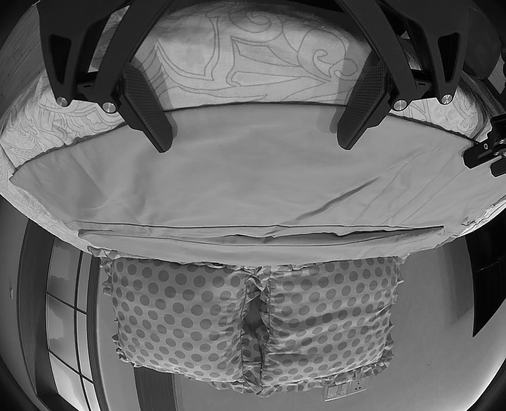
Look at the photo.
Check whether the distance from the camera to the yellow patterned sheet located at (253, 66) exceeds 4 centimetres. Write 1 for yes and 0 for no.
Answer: 1
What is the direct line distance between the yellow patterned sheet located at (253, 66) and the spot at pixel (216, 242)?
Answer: approximately 21.2 centimetres
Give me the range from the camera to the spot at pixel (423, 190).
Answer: approximately 15.2 centimetres
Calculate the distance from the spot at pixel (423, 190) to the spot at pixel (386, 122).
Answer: approximately 11.6 centimetres
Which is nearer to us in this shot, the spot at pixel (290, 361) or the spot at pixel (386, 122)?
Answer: the spot at pixel (386, 122)
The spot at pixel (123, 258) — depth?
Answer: approximately 41.0 centimetres
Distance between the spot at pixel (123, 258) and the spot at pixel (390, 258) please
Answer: approximately 73.6 centimetres
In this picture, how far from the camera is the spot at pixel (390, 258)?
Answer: approximately 45.9 centimetres
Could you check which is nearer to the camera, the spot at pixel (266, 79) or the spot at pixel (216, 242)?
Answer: the spot at pixel (266, 79)
